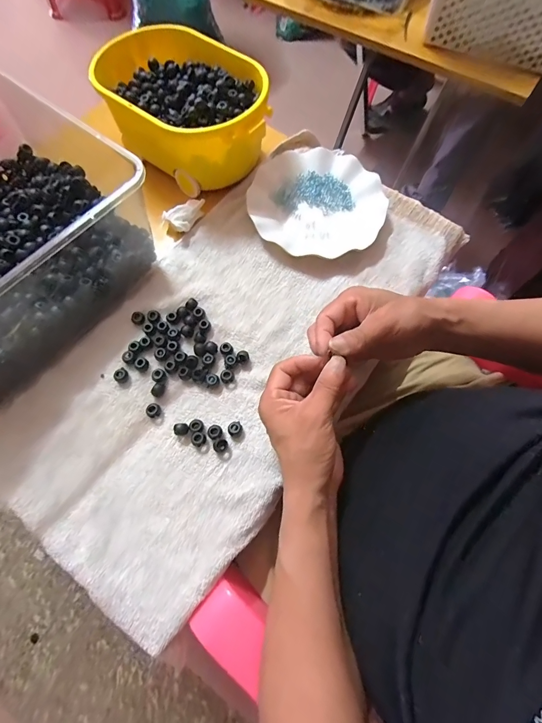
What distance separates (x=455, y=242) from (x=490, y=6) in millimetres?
444

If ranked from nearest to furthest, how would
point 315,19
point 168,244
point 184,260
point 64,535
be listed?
point 64,535 < point 184,260 < point 168,244 < point 315,19

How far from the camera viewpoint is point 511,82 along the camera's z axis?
60.5 centimetres

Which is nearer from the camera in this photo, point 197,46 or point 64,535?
point 64,535

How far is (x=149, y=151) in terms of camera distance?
0.462m

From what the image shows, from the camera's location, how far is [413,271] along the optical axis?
43.5 cm

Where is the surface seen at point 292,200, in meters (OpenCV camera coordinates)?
(0.031, -0.225, 0.480)

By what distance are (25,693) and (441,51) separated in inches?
58.23

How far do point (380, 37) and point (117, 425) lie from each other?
2.761 feet

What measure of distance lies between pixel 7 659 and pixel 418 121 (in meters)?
2.112

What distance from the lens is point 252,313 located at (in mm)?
424

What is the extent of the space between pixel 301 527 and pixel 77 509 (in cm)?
22.6

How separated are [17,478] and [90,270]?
0.228 metres

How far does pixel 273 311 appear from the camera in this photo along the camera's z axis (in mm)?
425

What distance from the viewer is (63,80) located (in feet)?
5.766

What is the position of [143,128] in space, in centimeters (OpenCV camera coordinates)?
(-15.8, -29.0, 42.6)

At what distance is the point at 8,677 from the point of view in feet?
2.284

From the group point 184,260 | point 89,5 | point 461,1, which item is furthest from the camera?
point 89,5

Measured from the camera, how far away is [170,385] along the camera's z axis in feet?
1.274

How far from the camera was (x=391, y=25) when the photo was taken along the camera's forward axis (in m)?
0.638

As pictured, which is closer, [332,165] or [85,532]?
[85,532]

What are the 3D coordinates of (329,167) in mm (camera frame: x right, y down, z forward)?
(85, -282, 498)
